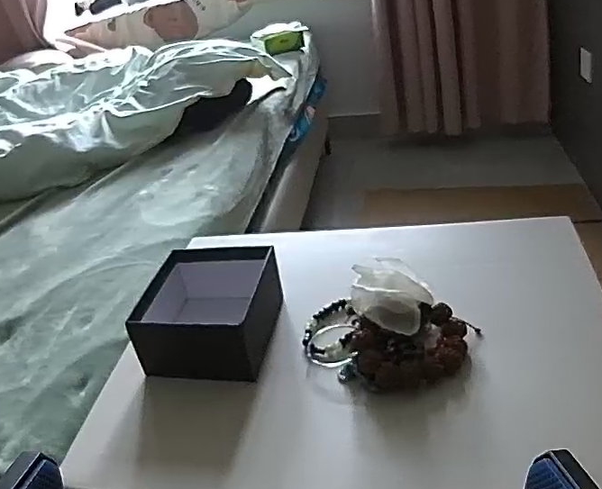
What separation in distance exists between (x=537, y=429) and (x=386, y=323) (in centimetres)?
13.8

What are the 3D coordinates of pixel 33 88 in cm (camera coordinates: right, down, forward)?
(-71.7, -43.7, 134.5)

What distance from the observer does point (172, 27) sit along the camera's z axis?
6.366ft

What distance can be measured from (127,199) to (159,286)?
0.371 m

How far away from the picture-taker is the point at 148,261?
0.638 meters

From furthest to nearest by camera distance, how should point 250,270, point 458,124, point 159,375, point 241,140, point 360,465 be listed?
point 458,124 → point 241,140 → point 250,270 → point 159,375 → point 360,465

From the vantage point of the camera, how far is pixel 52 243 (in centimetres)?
73.1

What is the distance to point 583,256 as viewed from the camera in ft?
1.611

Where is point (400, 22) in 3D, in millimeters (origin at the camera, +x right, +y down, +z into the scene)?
(322, -728, 1690)

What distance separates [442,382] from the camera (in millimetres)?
397

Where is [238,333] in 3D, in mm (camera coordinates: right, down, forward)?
(-47, 66, 410)

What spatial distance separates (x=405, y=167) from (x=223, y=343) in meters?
1.466

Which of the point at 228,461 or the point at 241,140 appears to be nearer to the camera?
the point at 228,461

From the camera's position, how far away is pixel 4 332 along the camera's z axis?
1.823 ft

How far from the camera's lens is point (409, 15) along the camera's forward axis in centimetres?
166.8

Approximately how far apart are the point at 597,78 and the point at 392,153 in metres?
0.786

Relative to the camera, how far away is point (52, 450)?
39.5 centimetres

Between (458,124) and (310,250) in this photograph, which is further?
(458,124)

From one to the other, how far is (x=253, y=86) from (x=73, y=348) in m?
0.850

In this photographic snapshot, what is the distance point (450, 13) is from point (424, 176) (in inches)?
21.41

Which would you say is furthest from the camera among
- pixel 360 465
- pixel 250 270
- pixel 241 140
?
pixel 241 140

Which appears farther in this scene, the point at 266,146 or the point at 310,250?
the point at 266,146

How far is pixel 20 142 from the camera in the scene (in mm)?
921
